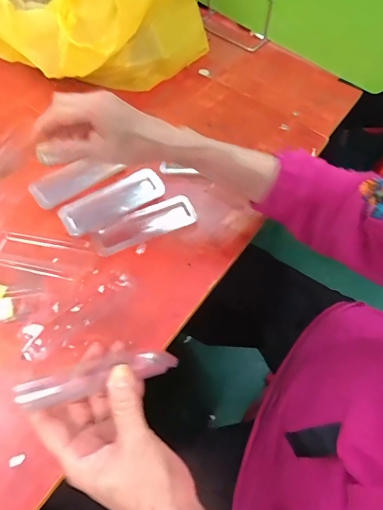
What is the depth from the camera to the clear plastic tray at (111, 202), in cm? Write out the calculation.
Edges: (65, 226), (161, 179)
Real size parallel to the image plane ≈ 14.5 cm
Size in pixels = √((161 − 65)² + (226 − 179)²) = 107 px
Focal length ≈ 370 px
Distance = focal length × real size ÷ size in pixels = 370 × 14.5 ÷ 107 = 50.1 cm
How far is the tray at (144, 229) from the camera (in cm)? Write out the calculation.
Edges: (95, 243), (194, 207)
Real size parallel to the image plane ≈ 14.1 cm
Size in pixels = √((194 − 95)² + (243 − 207)²) = 105 px
Distance = focal length × real size ÷ size in pixels = 370 × 14.1 ÷ 105 = 49.7 cm
